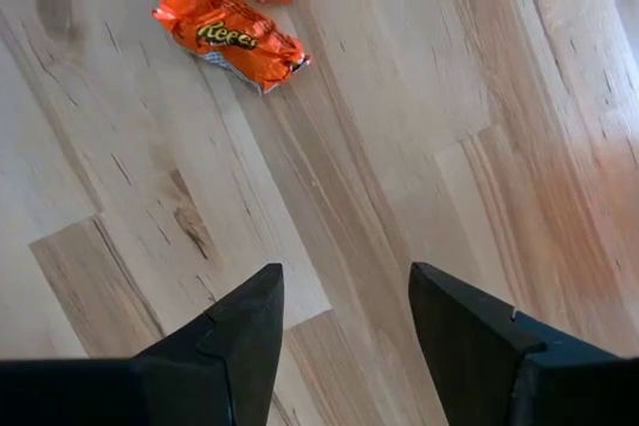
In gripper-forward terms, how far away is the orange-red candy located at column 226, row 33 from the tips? 10.7 cm in the pointing direction.
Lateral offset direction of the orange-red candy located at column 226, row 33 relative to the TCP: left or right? Left, I think.
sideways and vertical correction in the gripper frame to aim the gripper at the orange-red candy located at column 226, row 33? It's 5.4 cm to the left and 7.2 cm up.
